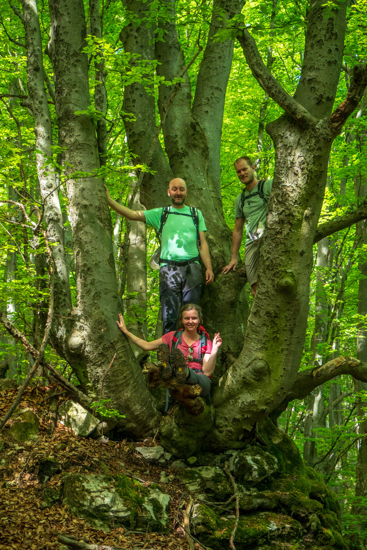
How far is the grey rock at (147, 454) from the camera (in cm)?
464.5
